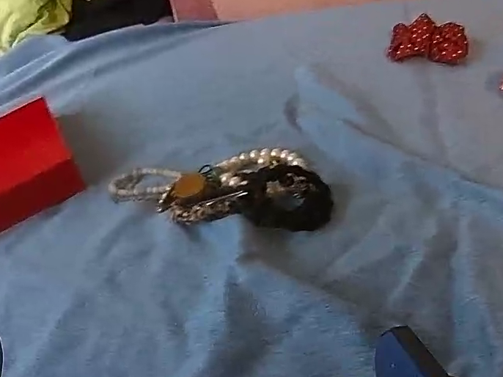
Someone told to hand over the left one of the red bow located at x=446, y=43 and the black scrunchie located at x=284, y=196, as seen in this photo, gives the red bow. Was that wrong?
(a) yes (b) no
a
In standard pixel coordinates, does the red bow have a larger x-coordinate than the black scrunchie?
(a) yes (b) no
a
